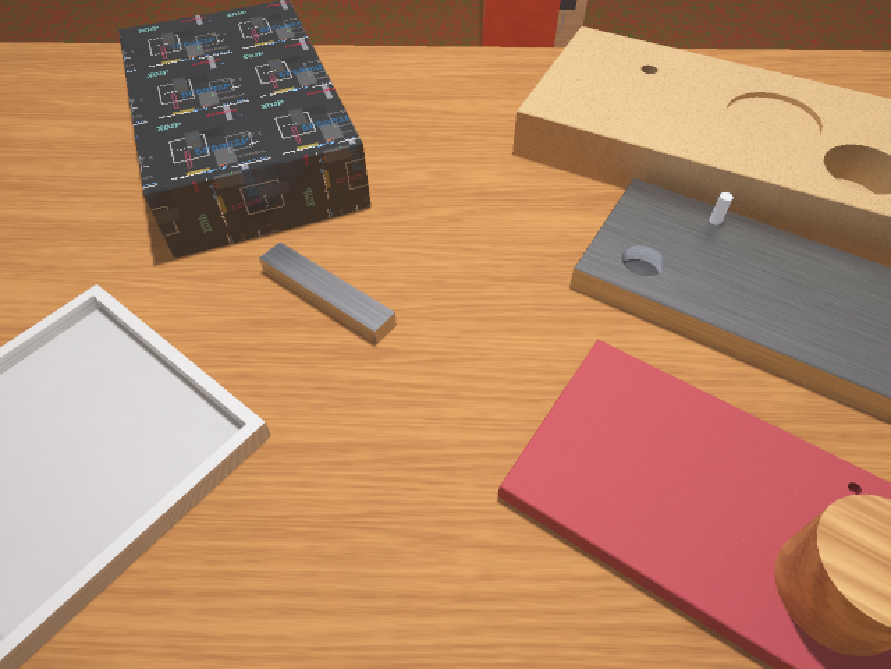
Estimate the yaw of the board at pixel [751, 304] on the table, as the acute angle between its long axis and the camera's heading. approx. 58 deg
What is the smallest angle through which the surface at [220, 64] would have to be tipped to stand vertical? approx. 90 deg
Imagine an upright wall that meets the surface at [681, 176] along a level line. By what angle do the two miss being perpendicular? approx. 90 deg
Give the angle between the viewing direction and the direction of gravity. approx. 38 deg
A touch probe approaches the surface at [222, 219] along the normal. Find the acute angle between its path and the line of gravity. approx. 90 deg
